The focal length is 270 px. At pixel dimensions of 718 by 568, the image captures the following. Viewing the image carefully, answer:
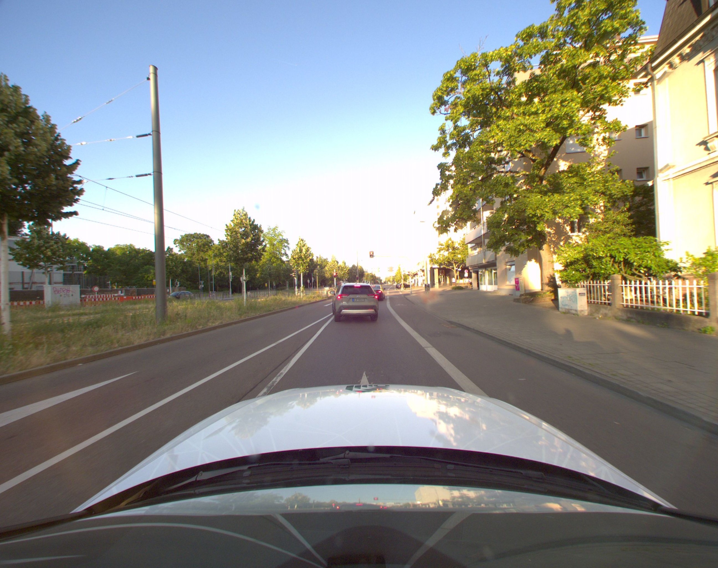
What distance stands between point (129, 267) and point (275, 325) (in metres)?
72.9

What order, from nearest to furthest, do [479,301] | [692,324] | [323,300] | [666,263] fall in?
[692,324]
[666,263]
[479,301]
[323,300]

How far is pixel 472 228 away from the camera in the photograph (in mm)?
35393

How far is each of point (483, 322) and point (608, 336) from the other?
12.4 ft

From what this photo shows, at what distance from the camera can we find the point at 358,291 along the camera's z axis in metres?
10.7

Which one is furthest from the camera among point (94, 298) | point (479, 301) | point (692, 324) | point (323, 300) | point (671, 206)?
point (94, 298)

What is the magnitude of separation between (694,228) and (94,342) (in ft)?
62.8

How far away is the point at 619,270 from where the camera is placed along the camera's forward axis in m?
10.2

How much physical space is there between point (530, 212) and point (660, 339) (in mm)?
6866

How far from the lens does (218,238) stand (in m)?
15.5

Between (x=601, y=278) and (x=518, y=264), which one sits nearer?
(x=601, y=278)

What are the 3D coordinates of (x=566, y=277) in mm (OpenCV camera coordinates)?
(7781, -190, 10354)

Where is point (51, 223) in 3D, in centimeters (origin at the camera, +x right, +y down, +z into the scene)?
(-806, -148, 692)

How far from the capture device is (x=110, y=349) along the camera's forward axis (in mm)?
6247

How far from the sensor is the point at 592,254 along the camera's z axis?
28.8ft

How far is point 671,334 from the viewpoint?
6110 mm

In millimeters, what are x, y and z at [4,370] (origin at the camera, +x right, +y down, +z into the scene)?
(-6269, 1513, 4681)

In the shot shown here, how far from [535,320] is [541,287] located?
34.6ft

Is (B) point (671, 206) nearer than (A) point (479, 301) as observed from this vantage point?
Yes

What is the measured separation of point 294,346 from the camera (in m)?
6.83

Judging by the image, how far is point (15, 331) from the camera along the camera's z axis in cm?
617

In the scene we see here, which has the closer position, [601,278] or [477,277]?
[601,278]

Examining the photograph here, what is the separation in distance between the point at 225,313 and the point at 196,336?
592cm
